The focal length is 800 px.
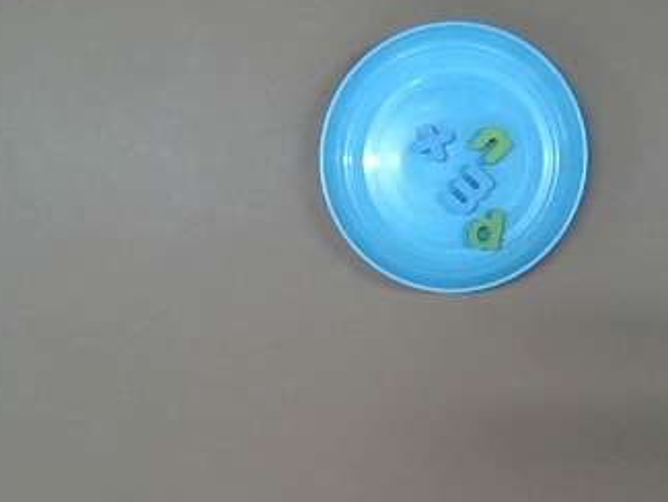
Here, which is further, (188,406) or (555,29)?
(188,406)

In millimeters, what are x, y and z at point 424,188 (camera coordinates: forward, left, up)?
(618, -70, 48)

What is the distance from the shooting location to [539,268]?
2.024ft

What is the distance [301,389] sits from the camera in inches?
25.20

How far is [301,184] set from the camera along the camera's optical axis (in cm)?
63.4

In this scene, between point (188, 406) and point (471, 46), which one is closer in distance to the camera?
point (471, 46)

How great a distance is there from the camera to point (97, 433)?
659 mm

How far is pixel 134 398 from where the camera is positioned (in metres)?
0.65

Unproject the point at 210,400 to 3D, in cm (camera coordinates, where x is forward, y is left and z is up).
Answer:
(64.8, 10.0, -12.2)

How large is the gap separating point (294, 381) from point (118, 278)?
0.538 ft

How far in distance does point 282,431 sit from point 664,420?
0.31 metres

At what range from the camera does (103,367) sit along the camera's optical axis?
65.6cm

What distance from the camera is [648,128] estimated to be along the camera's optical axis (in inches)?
23.81

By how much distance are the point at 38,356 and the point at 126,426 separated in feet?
0.30

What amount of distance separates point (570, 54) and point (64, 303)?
44.4 centimetres

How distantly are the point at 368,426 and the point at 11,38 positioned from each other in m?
0.42

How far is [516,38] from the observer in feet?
1.94

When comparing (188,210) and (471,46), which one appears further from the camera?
(188,210)

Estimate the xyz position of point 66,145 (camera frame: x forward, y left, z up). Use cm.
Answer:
(65.1, 21.0, 8.2)

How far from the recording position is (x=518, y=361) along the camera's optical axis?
62.1cm

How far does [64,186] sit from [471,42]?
1.105 ft
